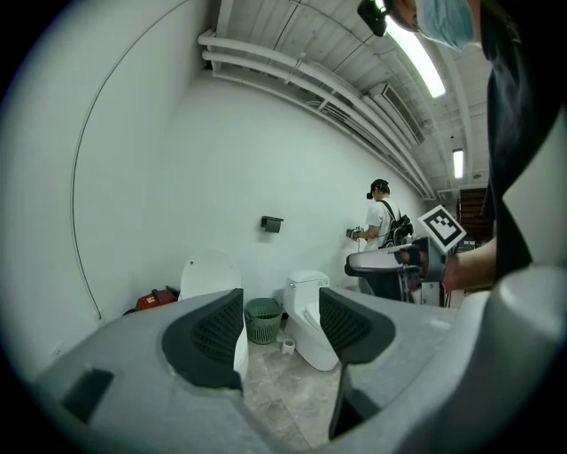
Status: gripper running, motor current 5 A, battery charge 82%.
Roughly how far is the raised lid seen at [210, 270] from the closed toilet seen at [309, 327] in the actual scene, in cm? 76.4 cm
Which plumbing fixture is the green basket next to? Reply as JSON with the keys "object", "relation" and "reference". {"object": "green basket", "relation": "next to", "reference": "toilet"}
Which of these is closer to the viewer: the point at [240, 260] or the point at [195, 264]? the point at [195, 264]
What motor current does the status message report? 5 A
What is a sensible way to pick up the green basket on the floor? Grip it by its rim
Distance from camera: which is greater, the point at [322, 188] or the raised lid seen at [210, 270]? the point at [322, 188]
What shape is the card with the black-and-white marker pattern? The marker card is square.
